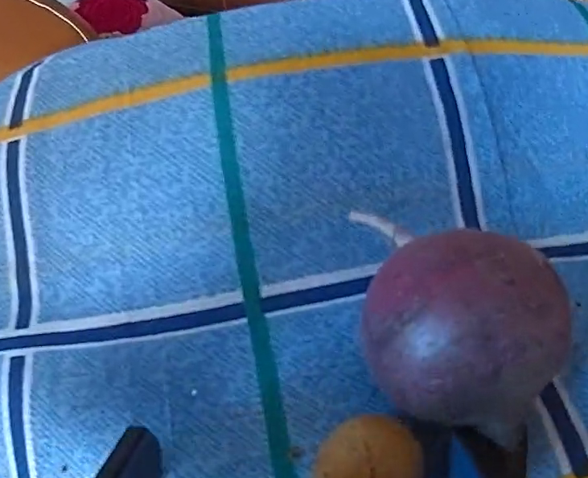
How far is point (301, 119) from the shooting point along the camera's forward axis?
0.162 m

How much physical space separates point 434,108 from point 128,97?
0.107 metres

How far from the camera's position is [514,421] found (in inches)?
3.90

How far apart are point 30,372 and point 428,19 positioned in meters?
0.187

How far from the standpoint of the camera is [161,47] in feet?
0.568

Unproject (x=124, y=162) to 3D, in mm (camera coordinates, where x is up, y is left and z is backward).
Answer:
(27, 57, -159)

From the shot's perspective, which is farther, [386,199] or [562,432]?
[386,199]

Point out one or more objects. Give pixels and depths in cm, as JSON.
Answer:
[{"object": "purple fruit", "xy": [466, 327], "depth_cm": 9.5}, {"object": "small yellow fruit", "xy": [367, 473], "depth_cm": 9.5}]

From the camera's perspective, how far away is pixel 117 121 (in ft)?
0.532

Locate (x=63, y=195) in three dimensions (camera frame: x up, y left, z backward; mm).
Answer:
(17, 79, -157)

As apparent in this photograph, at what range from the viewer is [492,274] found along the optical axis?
0.324 feet

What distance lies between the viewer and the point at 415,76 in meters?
0.166

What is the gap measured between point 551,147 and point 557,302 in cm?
8.7

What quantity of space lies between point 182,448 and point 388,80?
0.136 metres

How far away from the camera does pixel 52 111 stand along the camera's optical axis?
164mm

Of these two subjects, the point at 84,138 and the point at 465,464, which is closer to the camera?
the point at 465,464

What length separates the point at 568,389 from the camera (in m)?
0.121
